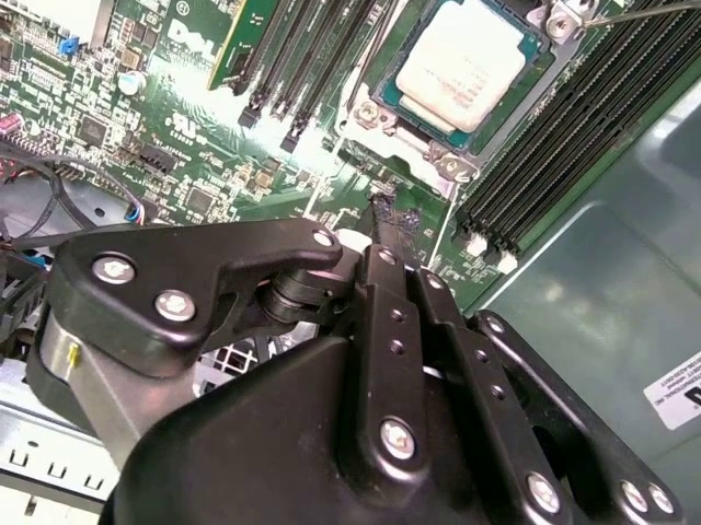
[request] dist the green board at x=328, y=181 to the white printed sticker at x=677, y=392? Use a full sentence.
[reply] The segment joining the green board at x=328, y=181 and the white printed sticker at x=677, y=392 has a length of 16.3 cm.
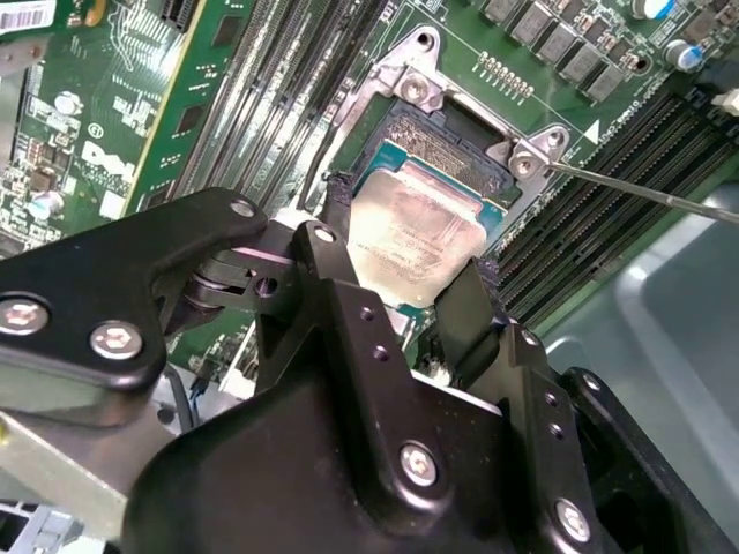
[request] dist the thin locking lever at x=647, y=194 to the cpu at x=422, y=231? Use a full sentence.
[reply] The segment joining the thin locking lever at x=647, y=194 and the cpu at x=422, y=231 has a length of 6.1 cm.
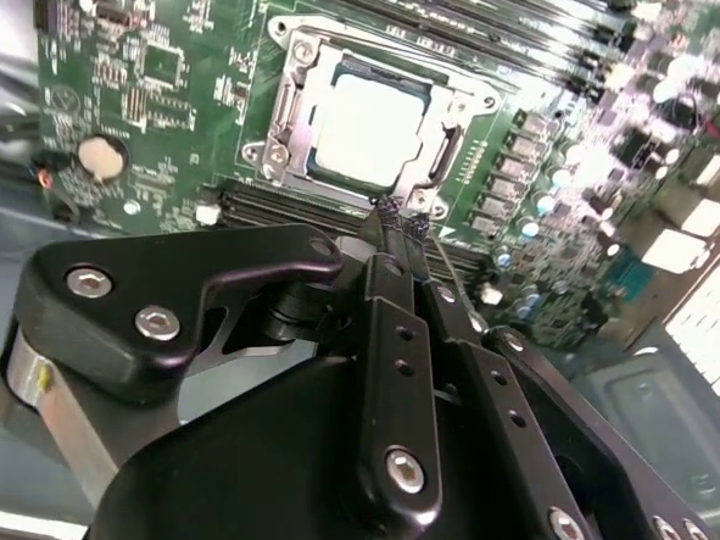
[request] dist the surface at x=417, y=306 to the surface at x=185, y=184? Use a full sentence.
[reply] The segment joining the surface at x=417, y=306 and the surface at x=185, y=184 has a length of 15.8 cm.
